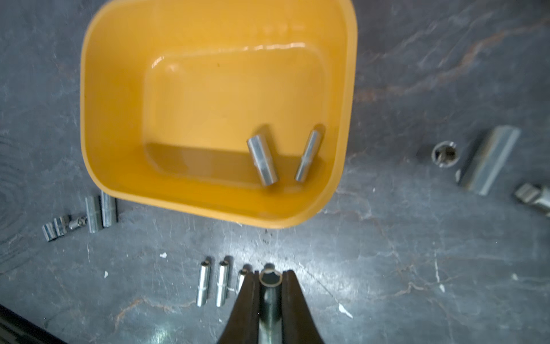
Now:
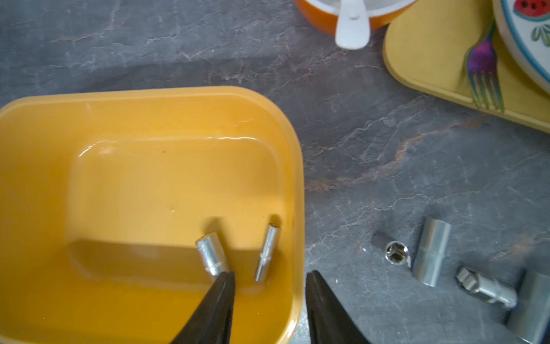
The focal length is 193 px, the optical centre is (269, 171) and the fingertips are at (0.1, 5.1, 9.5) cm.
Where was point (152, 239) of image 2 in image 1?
[208, 144]
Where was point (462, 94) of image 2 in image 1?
out of view
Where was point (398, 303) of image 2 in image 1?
[438, 216]
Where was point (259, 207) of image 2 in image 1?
[304, 115]
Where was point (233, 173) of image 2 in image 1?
[281, 82]
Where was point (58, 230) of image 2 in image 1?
[136, 133]
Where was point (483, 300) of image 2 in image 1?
[541, 215]
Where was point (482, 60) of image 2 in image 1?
out of view
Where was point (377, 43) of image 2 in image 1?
out of view
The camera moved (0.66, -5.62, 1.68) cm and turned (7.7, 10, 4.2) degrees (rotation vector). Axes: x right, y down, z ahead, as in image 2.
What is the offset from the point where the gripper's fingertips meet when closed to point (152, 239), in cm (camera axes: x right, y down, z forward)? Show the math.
Same point in image 1: (208, 144)
Lens distortion: small, but non-square pixels can throw off triangulation
Depth ≈ 18.8 cm
Right of the camera ≈ -11.4 cm
Down from the camera ≈ 6.2 cm
Offset = (right, down, depth) − fingertips = (-11.4, 6.2, 18.8) − (0.1, 5.1, 9.5) = (-11.5, 1.1, 9.3) cm
Is that point where the fingertips would close? no
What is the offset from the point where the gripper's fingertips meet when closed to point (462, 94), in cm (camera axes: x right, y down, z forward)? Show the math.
Same point in image 1: out of view, so can't triangulate
Depth ≈ 16.0 cm
Right of the camera ≈ 16.1 cm
Down from the camera ≈ -6.0 cm
Offset = (right, down, depth) − fingertips = (16.1, -6.0, 16.0) − (0.1, 5.1, 9.5) = (16.0, -11.1, 6.5) cm
Is that point where the fingertips would close? no
